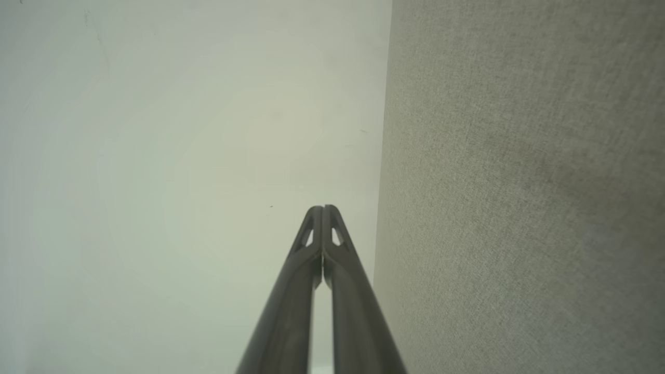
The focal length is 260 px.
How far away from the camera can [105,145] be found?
36.5 centimetres

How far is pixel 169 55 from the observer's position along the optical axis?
1.101ft

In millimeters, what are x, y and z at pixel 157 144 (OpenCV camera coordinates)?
(-256, -91, 364)

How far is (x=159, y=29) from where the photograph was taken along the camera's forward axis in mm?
328

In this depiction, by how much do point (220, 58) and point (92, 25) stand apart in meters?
0.184

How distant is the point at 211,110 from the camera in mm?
360

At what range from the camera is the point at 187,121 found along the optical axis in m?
0.357

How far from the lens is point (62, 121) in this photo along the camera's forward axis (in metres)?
0.360

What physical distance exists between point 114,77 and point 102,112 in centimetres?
5.3

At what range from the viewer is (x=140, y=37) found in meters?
0.328

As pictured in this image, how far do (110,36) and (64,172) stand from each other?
221mm

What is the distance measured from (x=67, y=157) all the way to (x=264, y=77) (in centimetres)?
33.1

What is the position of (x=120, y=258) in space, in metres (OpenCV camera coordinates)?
(-0.361, 0.088, 0.420)

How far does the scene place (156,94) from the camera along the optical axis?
34.8 cm

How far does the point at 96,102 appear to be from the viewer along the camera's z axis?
347 mm

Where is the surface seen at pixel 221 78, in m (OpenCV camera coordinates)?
(-0.158, -0.181, 0.353)

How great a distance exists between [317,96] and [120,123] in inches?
11.35

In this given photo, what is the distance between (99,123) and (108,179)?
8.2cm
